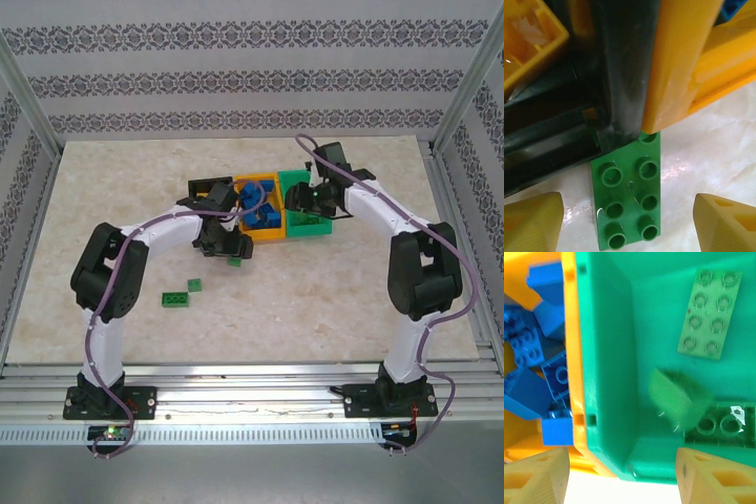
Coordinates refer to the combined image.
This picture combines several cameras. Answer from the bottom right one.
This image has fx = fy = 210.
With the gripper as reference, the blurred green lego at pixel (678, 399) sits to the right.
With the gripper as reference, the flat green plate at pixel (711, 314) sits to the right.
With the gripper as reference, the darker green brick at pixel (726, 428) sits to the right.
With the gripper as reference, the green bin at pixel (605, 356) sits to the left.
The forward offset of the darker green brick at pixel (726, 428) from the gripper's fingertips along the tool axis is 5 cm.
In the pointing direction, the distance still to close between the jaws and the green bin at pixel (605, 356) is 5 cm.
